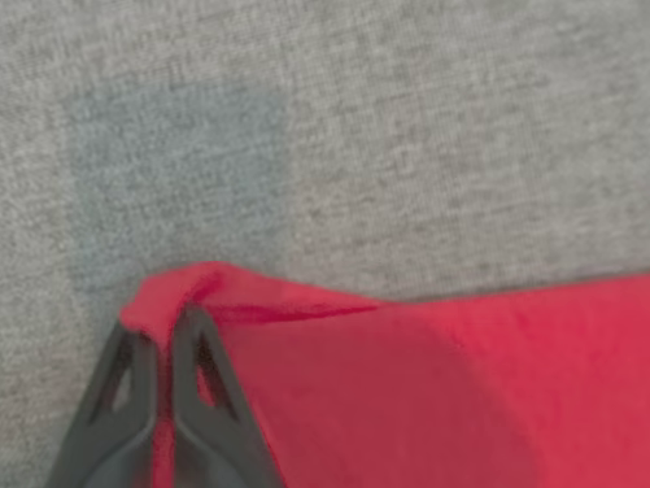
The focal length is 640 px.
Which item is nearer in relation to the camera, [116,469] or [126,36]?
[116,469]

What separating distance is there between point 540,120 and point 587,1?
0.058 feet

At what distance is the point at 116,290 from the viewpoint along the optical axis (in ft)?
0.316

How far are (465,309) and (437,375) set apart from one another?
1.1 cm

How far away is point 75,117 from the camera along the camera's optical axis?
9.3cm

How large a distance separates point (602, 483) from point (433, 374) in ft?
0.102

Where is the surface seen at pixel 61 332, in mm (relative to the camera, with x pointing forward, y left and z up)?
(95, 41, -14)

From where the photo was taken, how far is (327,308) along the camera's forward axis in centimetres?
10.2

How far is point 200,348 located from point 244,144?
33 mm

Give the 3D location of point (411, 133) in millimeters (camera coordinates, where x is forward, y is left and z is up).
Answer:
(103, -12, 16)

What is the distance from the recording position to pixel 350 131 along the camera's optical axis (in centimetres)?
10.1

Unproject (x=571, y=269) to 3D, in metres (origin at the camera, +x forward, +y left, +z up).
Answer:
(0.109, -0.036, -0.004)

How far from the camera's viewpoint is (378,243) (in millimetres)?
103

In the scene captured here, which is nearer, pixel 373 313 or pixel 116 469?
pixel 116 469

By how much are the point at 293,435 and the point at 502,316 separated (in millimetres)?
36

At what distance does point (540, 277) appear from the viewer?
0.108 metres

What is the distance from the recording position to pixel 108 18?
94mm

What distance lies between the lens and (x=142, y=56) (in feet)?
0.311

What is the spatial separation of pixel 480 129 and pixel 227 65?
3.8 centimetres

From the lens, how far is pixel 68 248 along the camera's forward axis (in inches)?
3.71
